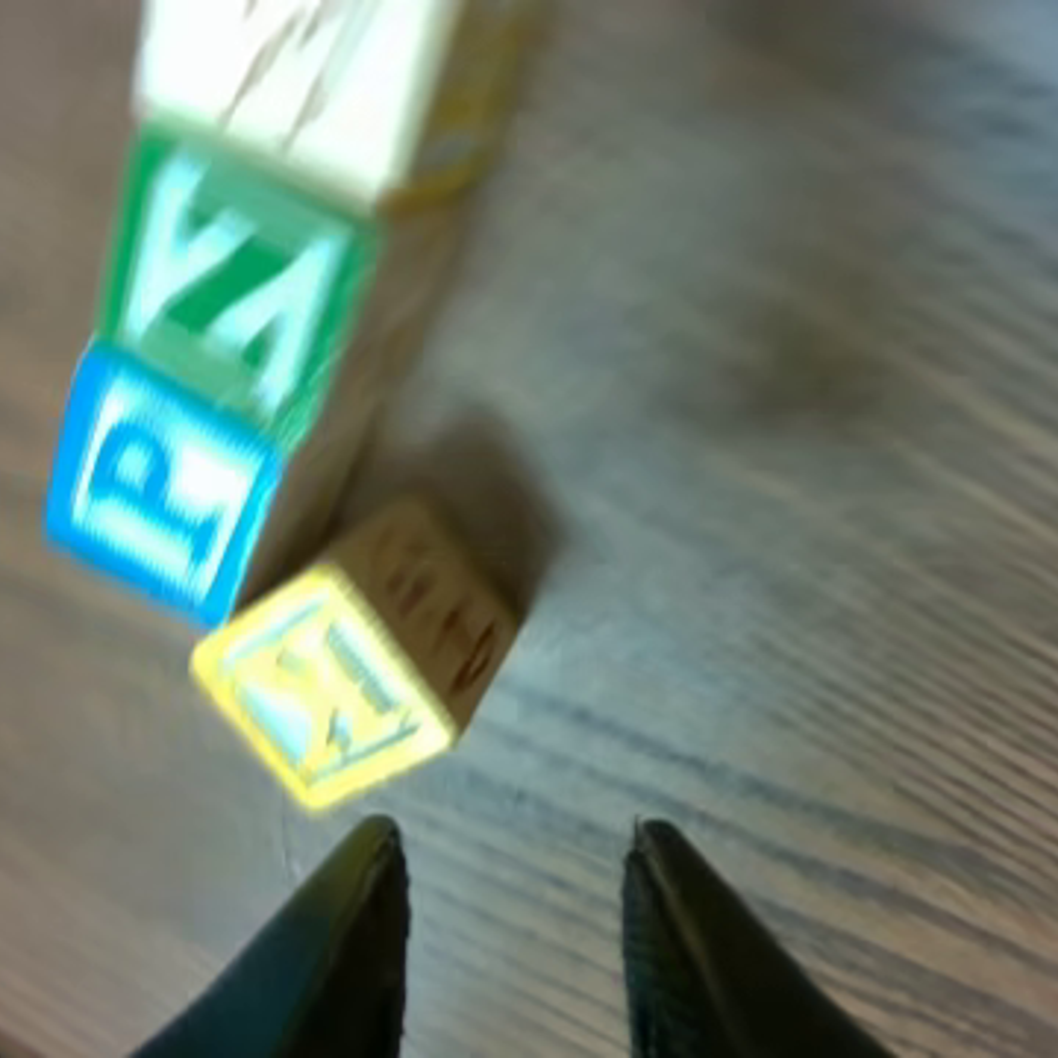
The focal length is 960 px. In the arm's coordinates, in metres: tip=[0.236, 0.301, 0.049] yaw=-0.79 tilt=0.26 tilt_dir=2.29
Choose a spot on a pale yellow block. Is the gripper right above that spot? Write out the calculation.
Pale yellow block: pixel (351, 665)
Going straight down, the gripper lands at: (607, 609)
Gap right in the picture ≈ -0.028 m
Gap up in the picture ≈ 0.003 m
Picture right, in the arm's axes = (cos(yaw), sin(yaw)) = (cos(-0.79), sin(-0.79)) = (0.704, -0.710)
Picture up, in the arm's axes = (-sin(yaw), cos(yaw)) = (0.710, 0.704)
Move = gap right · picture right + gap up · picture up = -0.028 · (0.704, -0.710) + 0.003 · (0.710, 0.704) = (-0.018, 0.022) m
Goal = tip + move = (0.236, 0.301) + (-0.018, 0.022) = (0.218, 0.323) m
Length of the move = √((-0.018)² + 0.022²) = 0.028 m
Lined up (within 0.02 m)? 0.028 ≥ 0.02, so no
